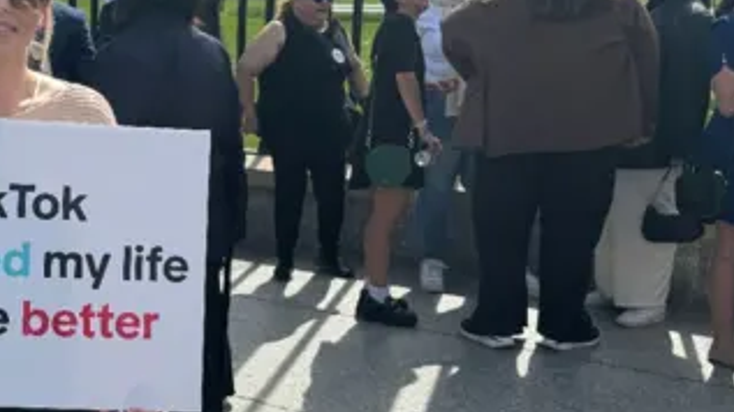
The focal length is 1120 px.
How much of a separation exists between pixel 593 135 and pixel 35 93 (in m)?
3.10

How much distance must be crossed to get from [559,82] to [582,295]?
0.96m

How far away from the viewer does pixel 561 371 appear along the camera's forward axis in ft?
15.8

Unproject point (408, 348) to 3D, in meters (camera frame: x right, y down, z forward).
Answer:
(0.18, 0.63, 5.05)

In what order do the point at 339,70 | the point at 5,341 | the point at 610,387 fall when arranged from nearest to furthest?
the point at 5,341
the point at 610,387
the point at 339,70

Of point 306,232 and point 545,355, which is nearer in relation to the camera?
point 545,355

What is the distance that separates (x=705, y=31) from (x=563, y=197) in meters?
0.99

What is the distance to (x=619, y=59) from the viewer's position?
474 cm

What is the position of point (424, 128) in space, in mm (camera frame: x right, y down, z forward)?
(279, -383, 5578)

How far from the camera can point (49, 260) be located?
1.94m

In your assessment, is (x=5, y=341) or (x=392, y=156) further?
(x=392, y=156)

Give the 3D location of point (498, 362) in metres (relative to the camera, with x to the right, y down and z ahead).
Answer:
(0.55, 0.66, 4.92)

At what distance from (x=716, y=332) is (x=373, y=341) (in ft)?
4.75

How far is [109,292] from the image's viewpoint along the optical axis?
1.97 meters

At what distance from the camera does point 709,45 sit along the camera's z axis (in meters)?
5.00

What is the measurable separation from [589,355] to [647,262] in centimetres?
70

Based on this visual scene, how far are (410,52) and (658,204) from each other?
1346 millimetres

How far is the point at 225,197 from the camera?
354 centimetres

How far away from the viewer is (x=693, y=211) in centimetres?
493

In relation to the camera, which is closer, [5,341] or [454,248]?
[5,341]

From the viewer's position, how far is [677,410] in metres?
4.45

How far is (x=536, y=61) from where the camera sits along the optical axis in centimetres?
473

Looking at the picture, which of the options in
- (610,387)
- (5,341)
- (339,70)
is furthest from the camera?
(339,70)
